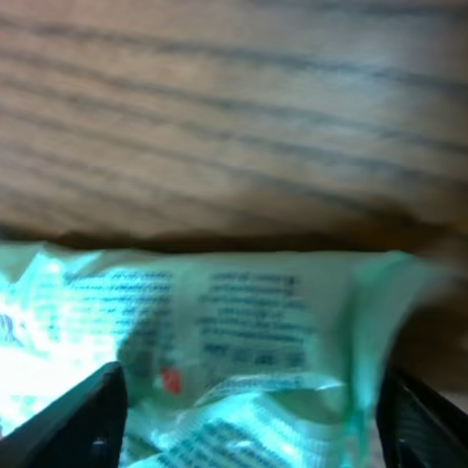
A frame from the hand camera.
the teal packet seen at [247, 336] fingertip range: 0.6 inches.
